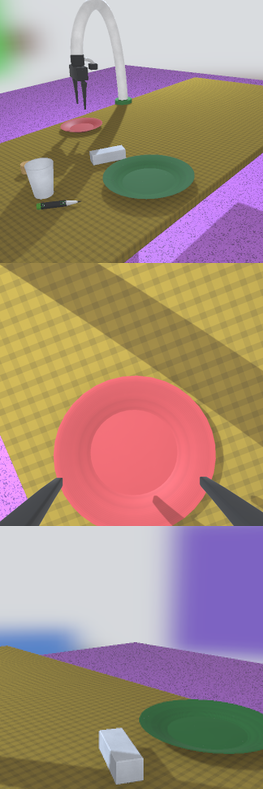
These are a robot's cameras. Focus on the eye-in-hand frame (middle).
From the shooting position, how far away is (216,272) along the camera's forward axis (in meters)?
0.234

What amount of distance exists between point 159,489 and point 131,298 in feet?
0.724

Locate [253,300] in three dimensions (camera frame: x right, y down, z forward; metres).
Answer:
(0.137, -0.105, 0.238)

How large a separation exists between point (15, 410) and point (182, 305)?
0.743 ft

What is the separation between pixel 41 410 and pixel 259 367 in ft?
0.841

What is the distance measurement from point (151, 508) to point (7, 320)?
0.269 m

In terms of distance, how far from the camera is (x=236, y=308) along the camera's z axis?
0.238 meters

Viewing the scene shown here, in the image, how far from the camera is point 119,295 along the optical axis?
0.229 m

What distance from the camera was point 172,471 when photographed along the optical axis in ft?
0.787

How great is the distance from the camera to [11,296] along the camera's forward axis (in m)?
0.222

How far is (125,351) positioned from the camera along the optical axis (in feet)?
0.764

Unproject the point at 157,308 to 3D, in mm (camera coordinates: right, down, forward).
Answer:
(29, -97, 232)

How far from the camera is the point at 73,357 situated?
23.0 cm

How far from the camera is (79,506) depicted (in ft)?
0.732

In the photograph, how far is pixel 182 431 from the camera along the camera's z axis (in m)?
0.233

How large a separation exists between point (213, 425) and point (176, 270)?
18.1cm

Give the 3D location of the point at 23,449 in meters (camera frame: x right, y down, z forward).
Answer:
(-0.127, 0.065, 0.232)
